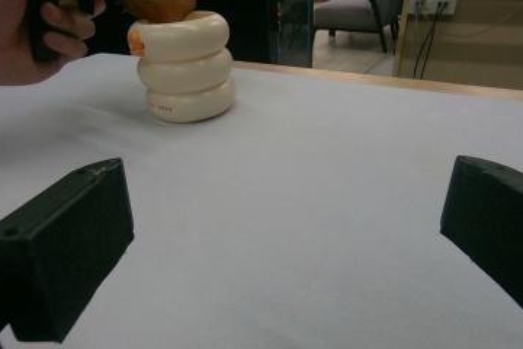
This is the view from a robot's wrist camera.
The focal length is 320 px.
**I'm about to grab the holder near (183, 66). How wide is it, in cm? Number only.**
9.8

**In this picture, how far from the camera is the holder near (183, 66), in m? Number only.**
0.308

